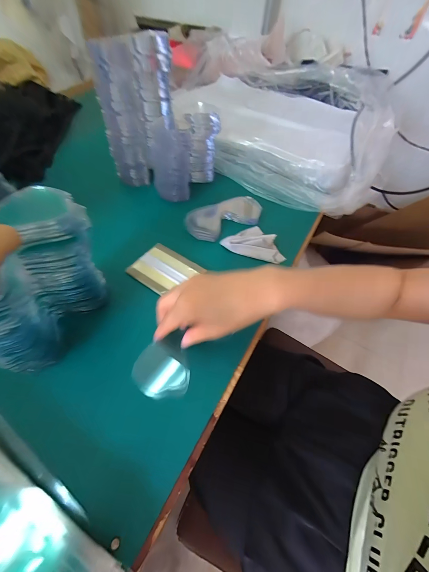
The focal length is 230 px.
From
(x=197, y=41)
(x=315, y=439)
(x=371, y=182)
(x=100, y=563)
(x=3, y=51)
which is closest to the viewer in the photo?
(x=100, y=563)

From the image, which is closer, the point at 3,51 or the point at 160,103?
the point at 160,103

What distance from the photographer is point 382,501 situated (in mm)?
170

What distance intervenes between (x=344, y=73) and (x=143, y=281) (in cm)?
77.3

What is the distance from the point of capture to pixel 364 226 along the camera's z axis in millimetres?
1002

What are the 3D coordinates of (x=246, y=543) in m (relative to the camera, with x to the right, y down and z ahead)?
(0.039, 0.313, 0.282)

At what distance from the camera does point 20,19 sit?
932 mm

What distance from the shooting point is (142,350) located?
335mm

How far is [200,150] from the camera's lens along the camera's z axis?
0.452 m

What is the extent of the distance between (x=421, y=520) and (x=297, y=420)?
21.6 centimetres

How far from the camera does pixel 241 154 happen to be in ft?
1.665

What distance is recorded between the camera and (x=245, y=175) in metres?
0.490

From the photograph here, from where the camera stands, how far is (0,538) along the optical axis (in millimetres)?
181

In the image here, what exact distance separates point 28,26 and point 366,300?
1600 mm

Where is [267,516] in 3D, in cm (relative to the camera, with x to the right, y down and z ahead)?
(6.5, 28.3, 28.4)

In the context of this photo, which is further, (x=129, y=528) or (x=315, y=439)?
(x=315, y=439)

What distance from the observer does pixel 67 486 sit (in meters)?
0.214

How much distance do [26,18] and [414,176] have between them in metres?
1.665

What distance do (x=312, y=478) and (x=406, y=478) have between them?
0.500ft

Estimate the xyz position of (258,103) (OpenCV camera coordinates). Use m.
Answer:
(0.136, -0.560, 0.709)

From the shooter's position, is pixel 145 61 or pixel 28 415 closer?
pixel 28 415

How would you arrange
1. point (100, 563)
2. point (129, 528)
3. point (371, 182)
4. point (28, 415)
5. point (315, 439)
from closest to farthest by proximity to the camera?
point (100, 563), point (129, 528), point (28, 415), point (315, 439), point (371, 182)

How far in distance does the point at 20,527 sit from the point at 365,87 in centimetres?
100.7
